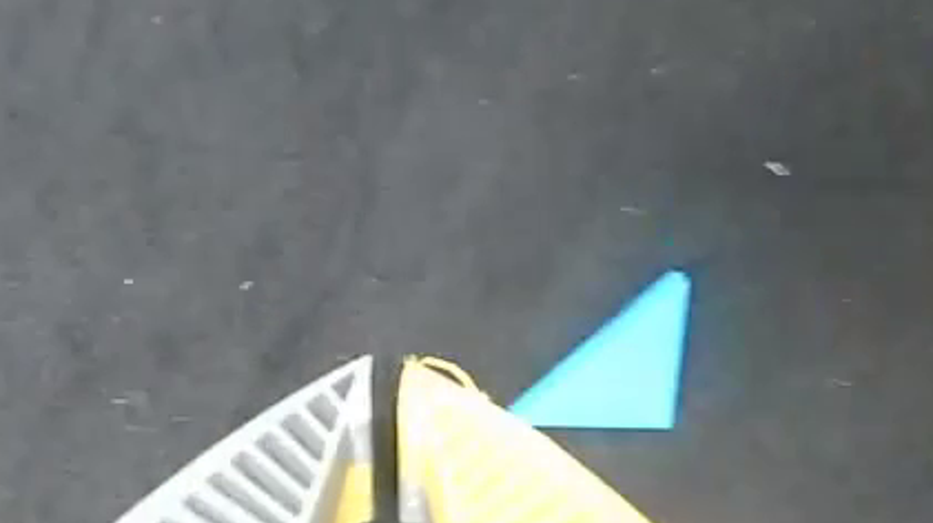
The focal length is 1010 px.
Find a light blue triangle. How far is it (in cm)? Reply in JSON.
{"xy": [617, 362], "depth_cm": 20.6}
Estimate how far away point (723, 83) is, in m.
0.198
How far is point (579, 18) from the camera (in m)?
0.194
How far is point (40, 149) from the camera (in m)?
0.203
